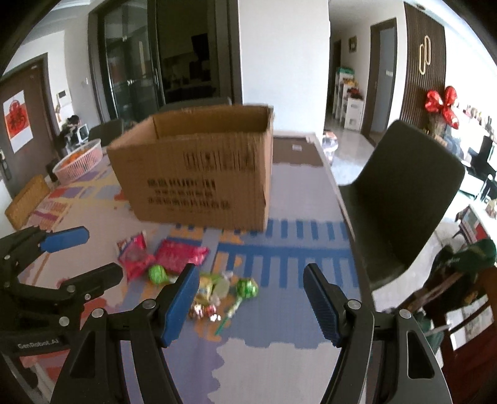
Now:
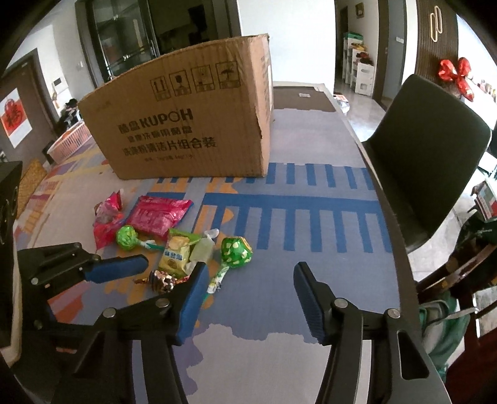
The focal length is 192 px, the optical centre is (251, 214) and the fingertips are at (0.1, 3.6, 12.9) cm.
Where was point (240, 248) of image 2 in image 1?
[251, 286]
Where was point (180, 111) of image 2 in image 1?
[205, 180]
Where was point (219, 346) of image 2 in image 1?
[236, 353]
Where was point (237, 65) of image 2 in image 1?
[254, 156]
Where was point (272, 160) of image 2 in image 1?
[269, 216]
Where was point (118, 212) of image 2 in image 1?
[144, 251]
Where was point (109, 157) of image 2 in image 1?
[131, 200]
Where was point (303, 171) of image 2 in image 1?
[294, 226]
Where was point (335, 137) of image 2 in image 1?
[321, 194]
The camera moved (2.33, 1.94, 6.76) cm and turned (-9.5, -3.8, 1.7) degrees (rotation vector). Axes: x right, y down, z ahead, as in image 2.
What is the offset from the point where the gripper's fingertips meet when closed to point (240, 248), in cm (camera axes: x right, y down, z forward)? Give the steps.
In image 1: (251, 286)
Lens distortion: small
Corrected for the turn = (251, 286) rotated by (9.5, 3.8, -1.7) degrees = (265, 251)
Parallax in x = 265 - 240 = 25 px
Pixels from centre = 265 - 251 = 14 px
Depth = (focal length * move right - pixels from centre * move ahead) / parallax = (192 * 2.33 - 14 * 6.76) / 25 = (447.36 - 94.64) / 25 = 352.72 / 25 = 14.1 cm
Right of the camera = (x - centre x) * depth / focal length = (240 - 251) * 14.1 / 192 = -0.8 cm
Down from the camera = (y - centre y) * depth / focal length = (248 - 214) * 14.1 / 192 = 2.5 cm
Offset = (right, down, depth) - fingertips = (-0.8, 2.5, 14.1) - (0.1, 3.6, 12.9) = (-0.9, -1.1, 1.2) cm
Would the fingertips close on that exact spot? maybe
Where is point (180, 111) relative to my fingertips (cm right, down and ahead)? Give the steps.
In image 1: (205, 180)
Lens distortion: too large to triangulate
Depth by eye ~ 14.9 cm
Right of the camera ~ -6.5 cm
Down from the camera ~ -9.4 cm
Offset = (right, down, depth) - fingertips = (-6.5, -9.4, 14.9) - (0.1, 3.6, 12.9) = (-6.6, -13.0, 2.0) cm
Would the fingertips close on that exact spot? no
